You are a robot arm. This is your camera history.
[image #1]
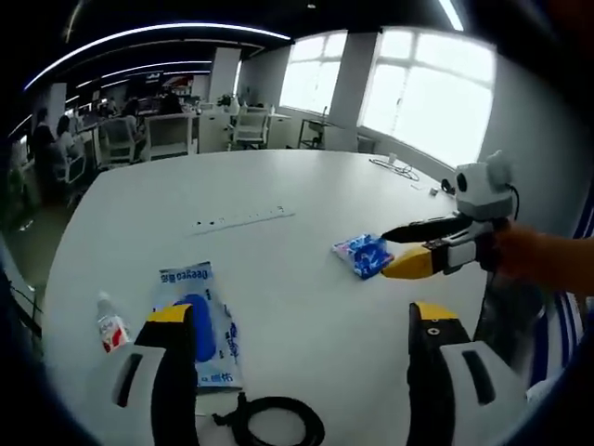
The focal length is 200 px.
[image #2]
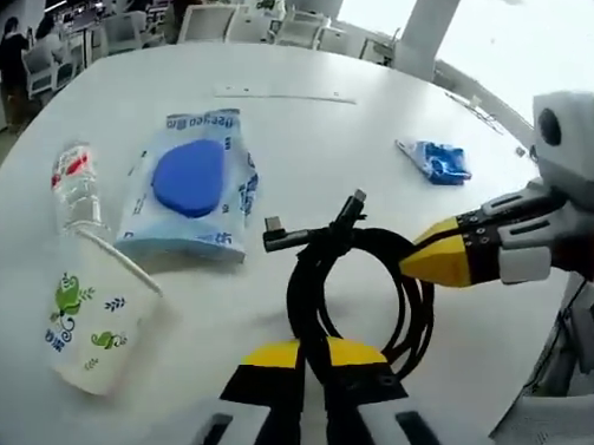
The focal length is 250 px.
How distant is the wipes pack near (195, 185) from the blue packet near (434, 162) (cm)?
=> 34.5 cm
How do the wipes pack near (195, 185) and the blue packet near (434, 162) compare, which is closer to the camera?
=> the wipes pack
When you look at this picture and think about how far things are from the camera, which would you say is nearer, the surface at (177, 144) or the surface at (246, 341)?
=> the surface at (246, 341)
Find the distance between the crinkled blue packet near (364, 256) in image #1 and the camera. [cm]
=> 41.5 cm
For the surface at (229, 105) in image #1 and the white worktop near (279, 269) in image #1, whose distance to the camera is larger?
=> the surface at (229, 105) in image #1
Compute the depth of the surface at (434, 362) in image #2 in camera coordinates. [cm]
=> 15.8 cm
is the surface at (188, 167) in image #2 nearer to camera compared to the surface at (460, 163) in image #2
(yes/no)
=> yes
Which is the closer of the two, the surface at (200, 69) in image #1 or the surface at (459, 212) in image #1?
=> the surface at (459, 212) in image #1
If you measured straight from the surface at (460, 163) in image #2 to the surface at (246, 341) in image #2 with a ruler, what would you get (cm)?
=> 44.6 cm
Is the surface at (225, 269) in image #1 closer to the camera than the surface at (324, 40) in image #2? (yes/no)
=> yes
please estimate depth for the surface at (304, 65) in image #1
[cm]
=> 302.2 cm
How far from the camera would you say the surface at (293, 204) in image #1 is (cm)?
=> 57.8 cm
